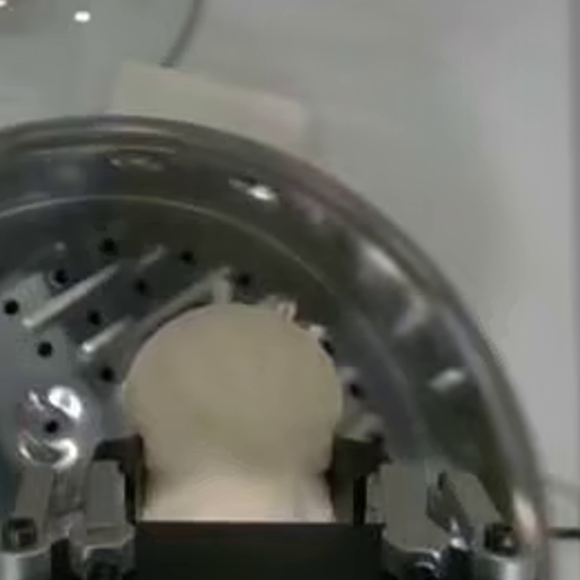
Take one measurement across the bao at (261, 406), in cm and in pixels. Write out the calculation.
Physical span ~ 6.9 cm
Opposite edges: (125, 406), (343, 406)
Span in the image = 343 - 125 = 218 px
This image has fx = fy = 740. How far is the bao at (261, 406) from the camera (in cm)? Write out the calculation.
Depth = focal length * physical span / span in the image = 740 * 6.9 / 218 = 23.4 cm
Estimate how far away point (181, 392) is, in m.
0.232
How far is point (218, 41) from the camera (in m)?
0.523
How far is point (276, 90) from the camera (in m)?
0.521
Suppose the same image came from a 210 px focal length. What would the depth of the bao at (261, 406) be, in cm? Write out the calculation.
Depth = focal length * physical span / span in the image = 210 * 6.9 / 218 = 6.6 cm
